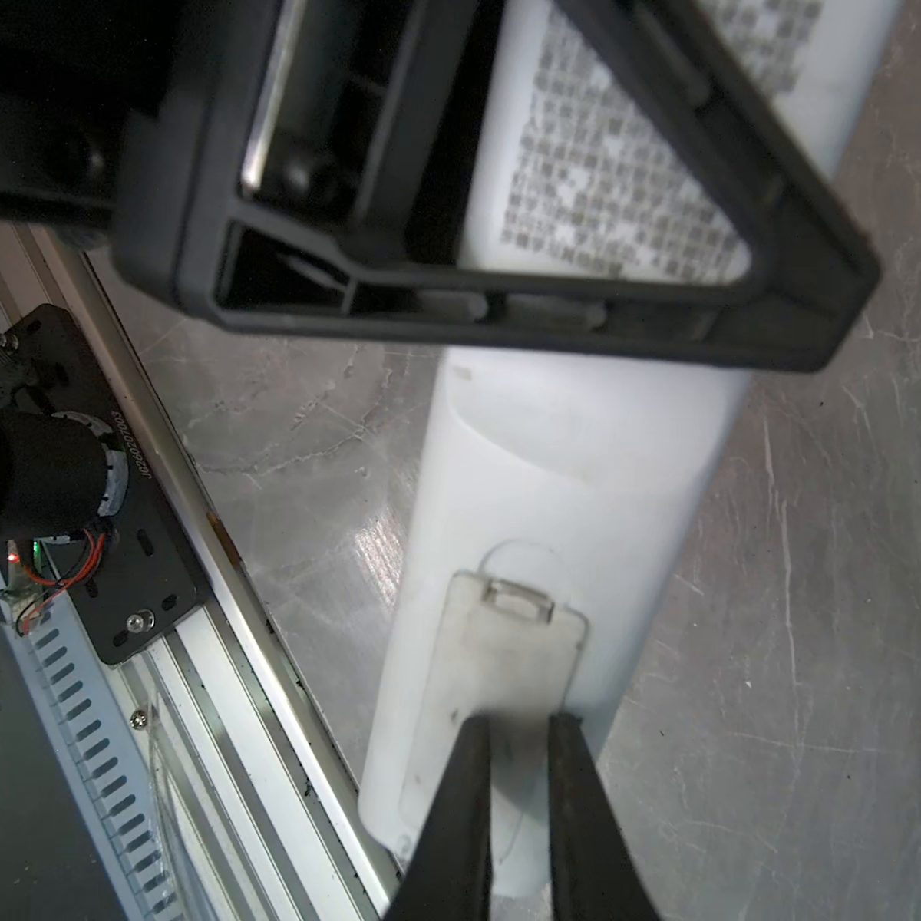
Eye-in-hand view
Looking from the bottom of the picture upward, is the long white remote seen at (576, 478) seen earlier than the printed label seen at (606, 160)? yes
Suppose a robot drags the printed label seen at (606, 160) a little to the right. Relative to the image, is that away from the centre or toward the centre? away from the centre
